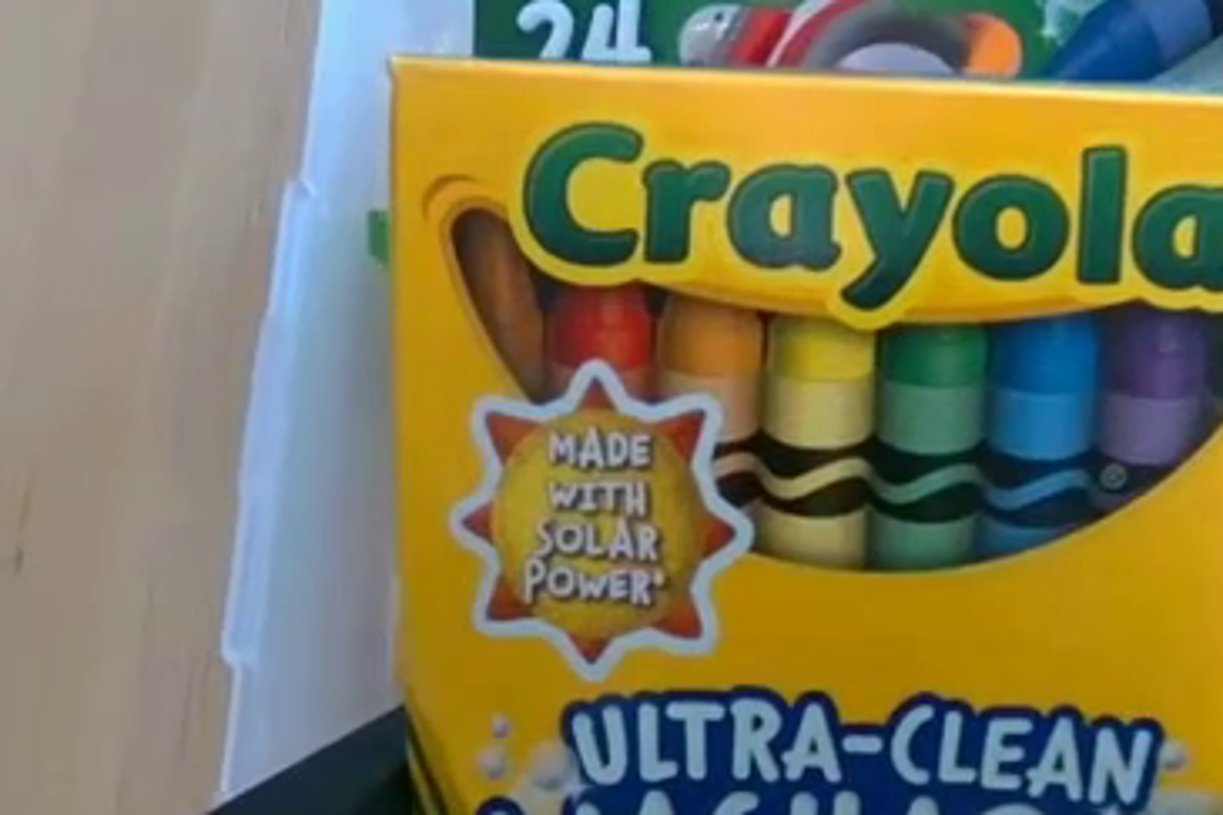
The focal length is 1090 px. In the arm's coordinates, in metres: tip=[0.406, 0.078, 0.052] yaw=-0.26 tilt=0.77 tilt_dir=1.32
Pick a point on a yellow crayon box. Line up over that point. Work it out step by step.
Yellow crayon box: at (872, 571)
Where the gripper would land: (824, 726)
Gap right in the image: about 0.000 m
Gap up in the image: about 0.001 m
Image right, in the arm's axes = (cos(yaw), sin(yaw)) = (cos(-0.26), sin(-0.26)) = (0.966, -0.257)
Image up, in the arm's axes = (-sin(yaw), cos(yaw)) = (0.257, 0.966)
Move = gap right * image right + gap up * image up = 0.000 * (0.966, -0.257) + 0.001 * (0.257, 0.966) = (0.000, 0.001) m
Goal = tip + move = (0.406, 0.078) + (0.000, 0.001) = (0.406, 0.079) m
Length of the move = sqrt(0.000^2 + 0.001^2) = 0.001 m
Lined up to begin with (within 0.02 m)? 0.001 < 0.02, so yes
